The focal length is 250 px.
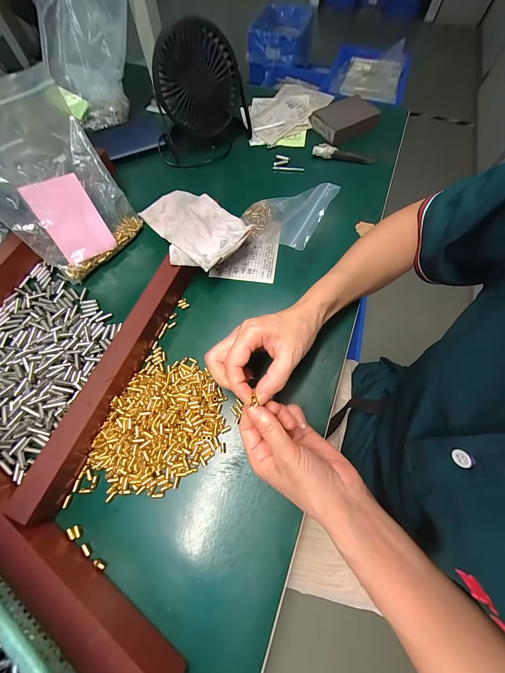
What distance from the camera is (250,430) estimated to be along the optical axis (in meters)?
0.231

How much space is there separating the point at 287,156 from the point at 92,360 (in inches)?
16.91

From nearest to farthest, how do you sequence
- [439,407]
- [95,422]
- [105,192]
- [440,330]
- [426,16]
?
[439,407]
[95,422]
[105,192]
[440,330]
[426,16]

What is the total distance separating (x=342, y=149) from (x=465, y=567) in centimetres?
51.6

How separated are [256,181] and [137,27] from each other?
277 millimetres

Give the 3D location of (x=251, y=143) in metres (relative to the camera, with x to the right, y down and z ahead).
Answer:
(-0.002, -0.343, 0.446)

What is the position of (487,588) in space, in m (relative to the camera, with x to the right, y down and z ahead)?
(0.128, 0.137, 0.136)

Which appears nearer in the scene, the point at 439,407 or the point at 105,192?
the point at 439,407

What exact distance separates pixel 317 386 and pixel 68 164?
404 mm

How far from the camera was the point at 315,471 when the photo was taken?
0.192 m

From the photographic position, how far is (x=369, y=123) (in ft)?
1.371

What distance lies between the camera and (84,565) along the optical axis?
220 millimetres

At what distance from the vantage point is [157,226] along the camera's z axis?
0.376m

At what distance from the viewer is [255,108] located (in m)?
0.466

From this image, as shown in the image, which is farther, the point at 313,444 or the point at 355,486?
the point at 313,444

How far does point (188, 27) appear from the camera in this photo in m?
0.331

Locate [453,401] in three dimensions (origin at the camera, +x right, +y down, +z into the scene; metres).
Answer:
(0.139, 0.045, 0.173)

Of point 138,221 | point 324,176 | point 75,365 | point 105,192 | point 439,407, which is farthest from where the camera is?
point 324,176

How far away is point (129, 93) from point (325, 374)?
0.625m

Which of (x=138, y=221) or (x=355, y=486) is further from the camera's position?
(x=138, y=221)

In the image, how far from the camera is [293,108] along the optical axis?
45.1 centimetres

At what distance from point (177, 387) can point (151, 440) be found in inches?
2.23

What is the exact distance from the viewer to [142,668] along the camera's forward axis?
174 millimetres
